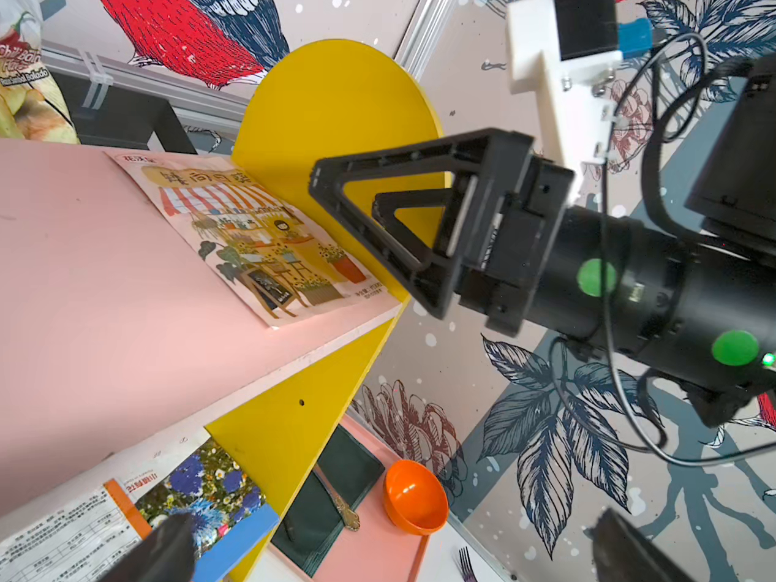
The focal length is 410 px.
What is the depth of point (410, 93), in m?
0.280
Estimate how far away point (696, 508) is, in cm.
59.9
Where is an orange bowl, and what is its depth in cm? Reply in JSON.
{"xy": [416, 497], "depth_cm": 66.9}
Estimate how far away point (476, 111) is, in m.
0.661
